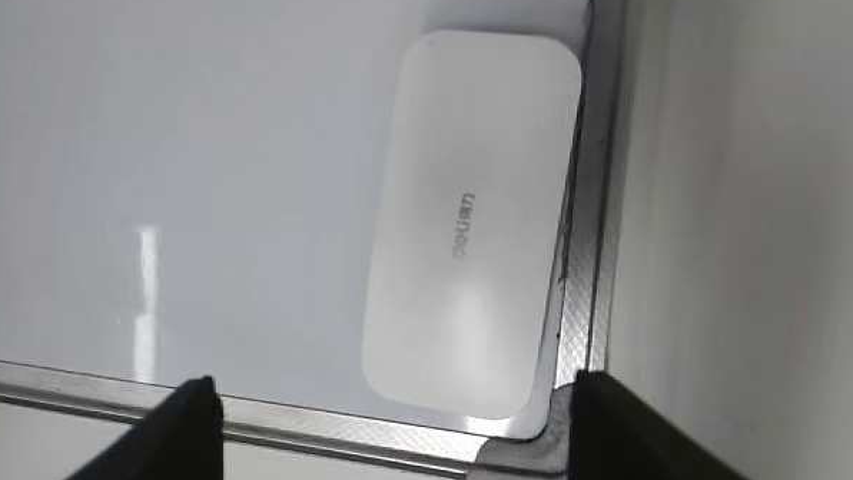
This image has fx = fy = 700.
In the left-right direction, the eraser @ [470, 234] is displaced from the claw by 3.0 cm to the right.
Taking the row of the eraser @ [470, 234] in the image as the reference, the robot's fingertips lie below it.
